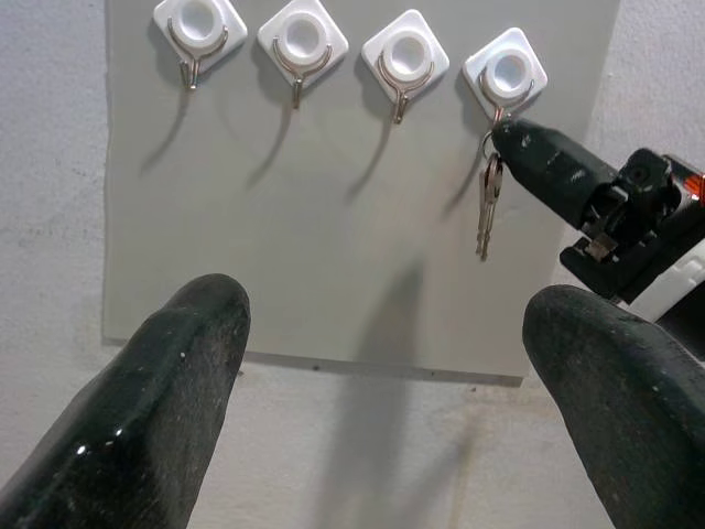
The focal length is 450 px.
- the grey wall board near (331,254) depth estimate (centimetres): 29
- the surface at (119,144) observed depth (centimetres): 27
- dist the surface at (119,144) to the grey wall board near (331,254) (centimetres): 14
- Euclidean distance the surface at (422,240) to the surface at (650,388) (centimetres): 24
